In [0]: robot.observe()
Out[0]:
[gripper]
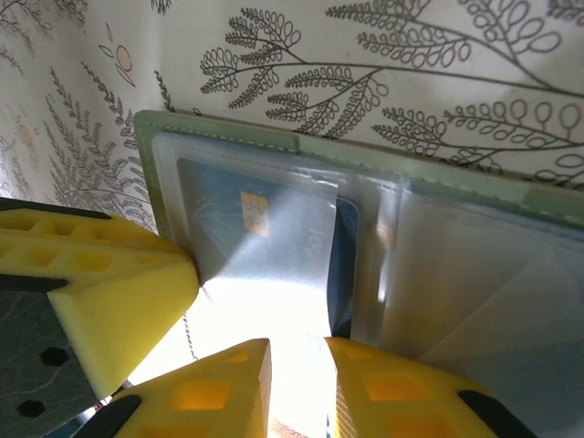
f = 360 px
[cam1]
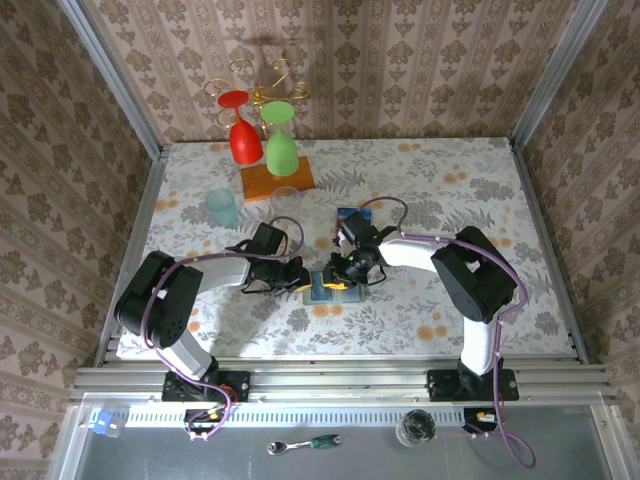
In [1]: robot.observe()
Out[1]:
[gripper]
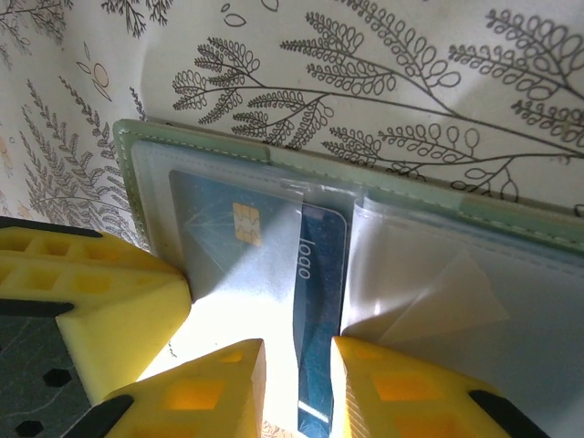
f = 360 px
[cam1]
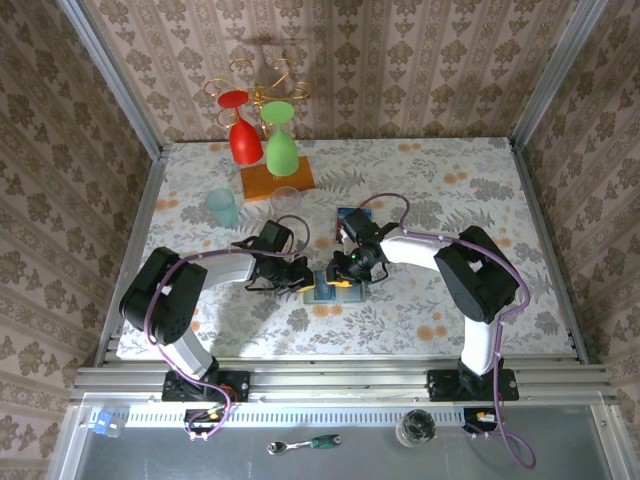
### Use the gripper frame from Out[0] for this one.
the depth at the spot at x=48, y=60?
138 millimetres

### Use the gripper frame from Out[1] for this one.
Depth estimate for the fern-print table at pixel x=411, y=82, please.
63 millimetres

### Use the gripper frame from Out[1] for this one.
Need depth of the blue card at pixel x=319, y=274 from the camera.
87 millimetres

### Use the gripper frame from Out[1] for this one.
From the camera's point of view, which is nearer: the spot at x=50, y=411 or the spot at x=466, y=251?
the spot at x=466, y=251

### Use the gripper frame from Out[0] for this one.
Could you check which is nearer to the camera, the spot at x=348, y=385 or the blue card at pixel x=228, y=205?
the spot at x=348, y=385

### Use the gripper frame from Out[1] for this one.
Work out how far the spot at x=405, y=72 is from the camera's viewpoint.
63 millimetres

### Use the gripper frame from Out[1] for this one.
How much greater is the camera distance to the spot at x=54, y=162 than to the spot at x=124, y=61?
58 millimetres

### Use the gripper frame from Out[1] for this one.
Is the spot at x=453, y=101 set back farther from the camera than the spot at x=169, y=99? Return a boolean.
false

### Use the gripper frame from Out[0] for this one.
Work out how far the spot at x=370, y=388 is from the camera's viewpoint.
70 millimetres

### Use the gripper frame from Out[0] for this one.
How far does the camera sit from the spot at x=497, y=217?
57 millimetres

